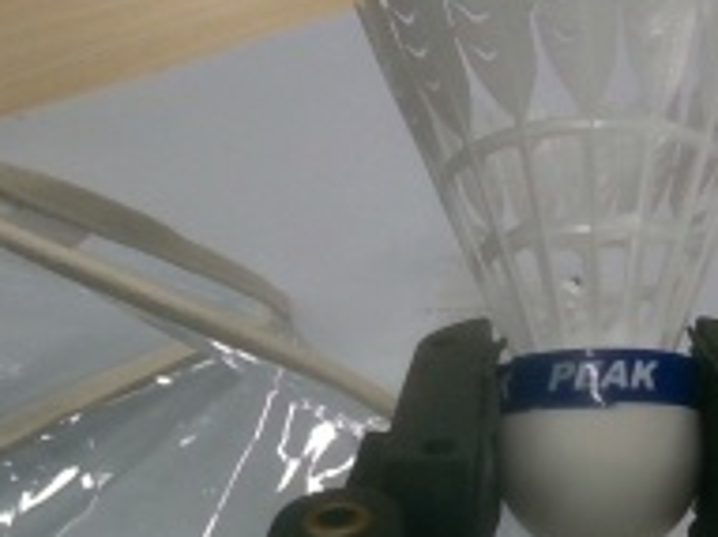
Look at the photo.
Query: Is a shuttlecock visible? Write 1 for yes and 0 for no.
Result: 1
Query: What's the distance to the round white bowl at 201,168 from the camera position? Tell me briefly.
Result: I'd need a view that shows the round white bowl, and this one doesn't.
